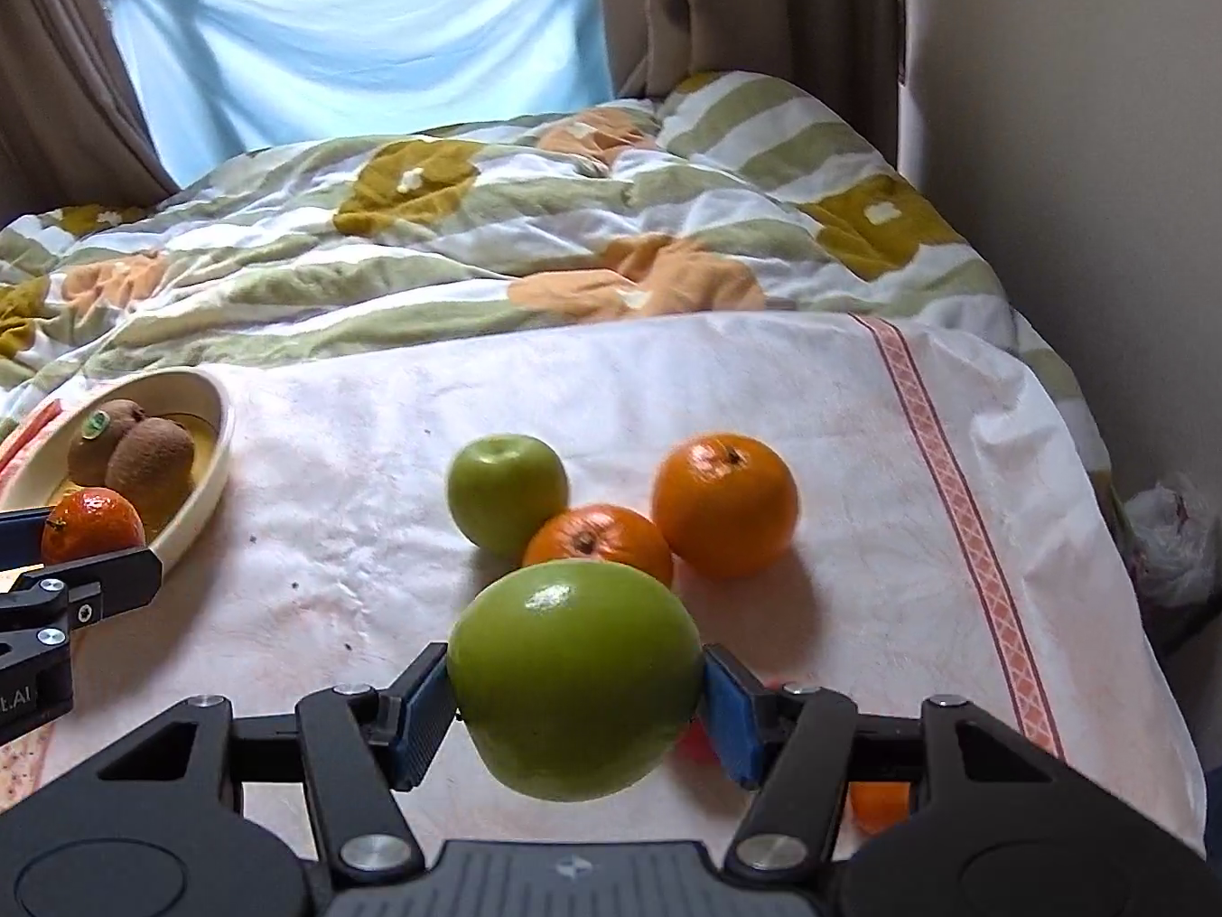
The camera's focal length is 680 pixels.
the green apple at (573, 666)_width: 47 millimetres
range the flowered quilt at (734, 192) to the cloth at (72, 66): 1480 millimetres
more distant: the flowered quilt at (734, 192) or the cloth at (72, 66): the cloth
